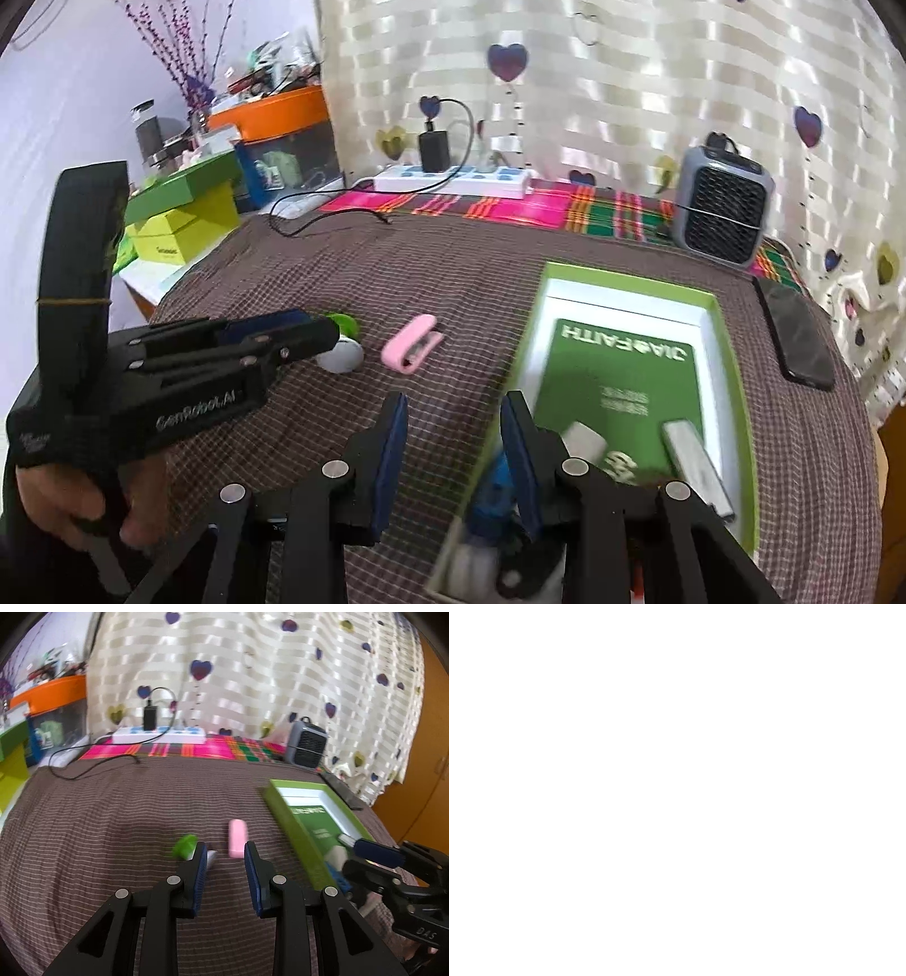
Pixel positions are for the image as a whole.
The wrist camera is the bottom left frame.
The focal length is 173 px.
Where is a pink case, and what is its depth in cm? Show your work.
Location: (238, 838)
Endpoints: (228, 838), (248, 838)
Size in pixels = 248 − 228 = 20 px
Real size ≈ 2.2 cm
Distance from the camera = focal length × real size ÷ size in pixels = 173 × 2.2 ÷ 20 = 19.0 cm
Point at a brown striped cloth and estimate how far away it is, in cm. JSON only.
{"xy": [112, 822], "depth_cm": 18.9}
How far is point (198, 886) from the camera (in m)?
0.080
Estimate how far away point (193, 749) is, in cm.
41.0
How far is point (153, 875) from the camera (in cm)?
15.3
